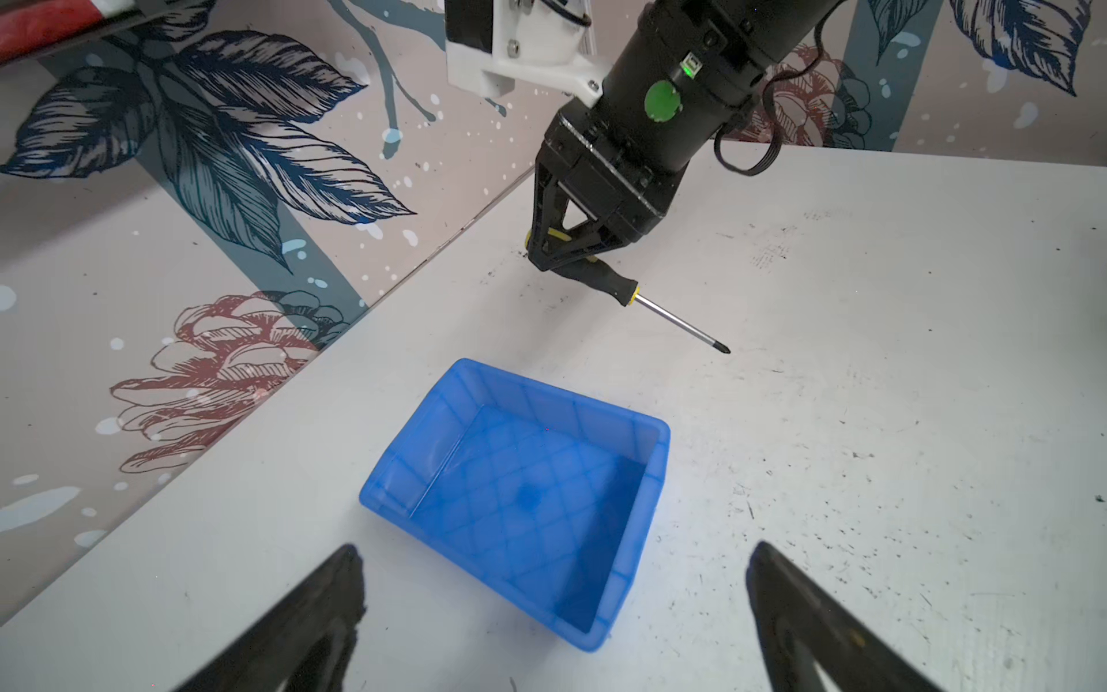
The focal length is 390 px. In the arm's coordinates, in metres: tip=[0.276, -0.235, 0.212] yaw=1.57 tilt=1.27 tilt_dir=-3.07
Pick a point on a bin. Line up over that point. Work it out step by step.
Bin: pixel (563, 395)
Going straight down, the gripper lands at: (629, 679)
Offset right in the image ≈ -0.021 m
Offset up in the image ≈ 0.153 m
Image right, in the arm's axes = (cos(yaw), sin(yaw)) = (cos(1.57), sin(1.57)) = (0.001, 1.000)
Image up, in the arm's axes = (-sin(yaw), cos(yaw)) = (-1.000, 0.001)
Move = offset right × image right + offset up × image up = -0.021 × (0.001, 1.000) + 0.153 × (-1.000, 0.001) = (-0.153, -0.021) m
Target = tip + move = (0.276, -0.235) + (-0.153, -0.021) = (0.123, -0.256) m
Length of the move = √((-0.153)² + (-0.021)²) = 0.154 m
Lined up already (within 0.02 m)? 0.154 ≥ 0.02, so no
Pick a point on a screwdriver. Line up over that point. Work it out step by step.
Screwdriver: pixel (605, 279)
Going straight down, the gripper lands at: (629, 679)
Offset right in the image ≈ 0.026 m, after correcting for the viewing angle (in raw pixels, the point is left of the landing spot)
Offset up in the image ≈ 0.181 m
Image right, in the arm's axes = (cos(yaw), sin(yaw)) = (cos(1.57), sin(1.57)) = (0.001, 1.000)
Image up, in the arm's axes = (-sin(yaw), cos(yaw)) = (-1.000, 0.001)
Move = offset right × image right + offset up × image up = 0.026 × (0.001, 1.000) + 0.181 × (-1.000, 0.001) = (-0.181, 0.026) m
Target = tip + move = (0.276, -0.235) + (-0.181, 0.026) = (0.095, -0.209) m
Length of the move = √((-0.181)² + 0.026²) = 0.183 m
Lined up already (within 0.02 m)? 0.183 ≥ 0.02, so no
